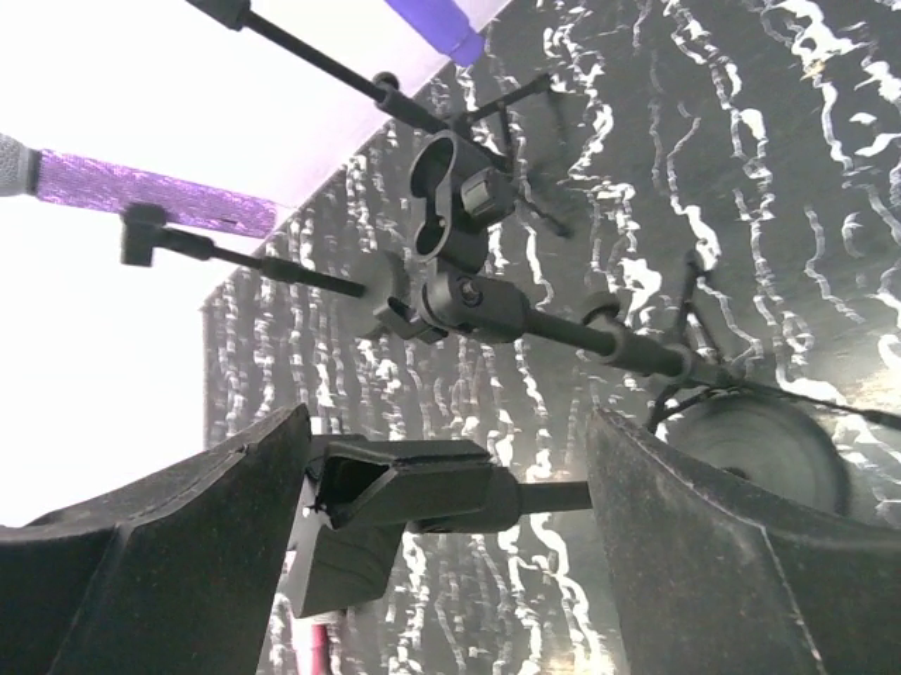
| distance, fingertips to the pink mic at (51, 176) (centimetres) | 42.3 |
